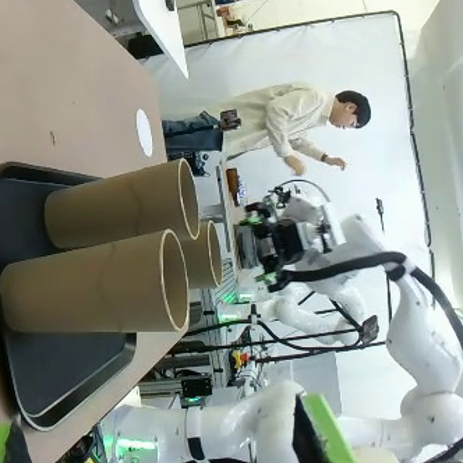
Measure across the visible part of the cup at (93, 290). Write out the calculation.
Actual size ~ 7.0 cm
Opposite edges: (92, 248), (94, 331)
Size in pixels = sqrt((94 - 92)**2 + (331 - 248)**2) = 83 px
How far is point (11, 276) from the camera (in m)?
0.43
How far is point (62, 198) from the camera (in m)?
0.53
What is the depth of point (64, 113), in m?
0.65
